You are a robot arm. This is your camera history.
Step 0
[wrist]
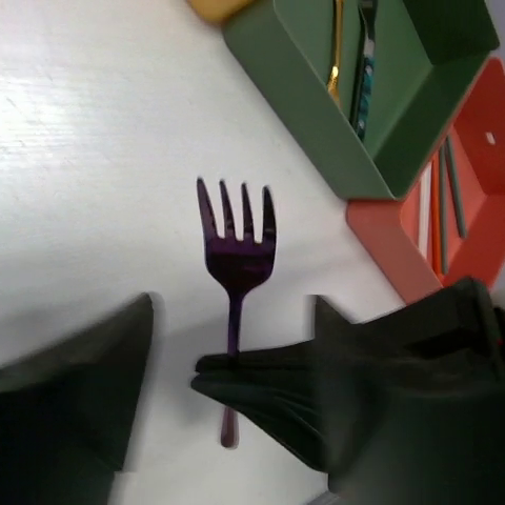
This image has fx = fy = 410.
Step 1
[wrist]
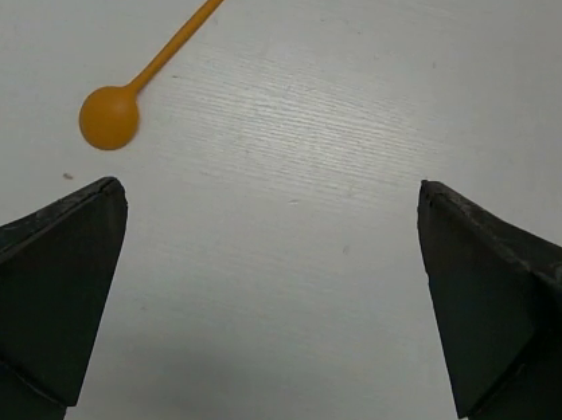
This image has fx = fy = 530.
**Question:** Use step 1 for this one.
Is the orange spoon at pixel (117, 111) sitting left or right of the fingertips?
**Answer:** left

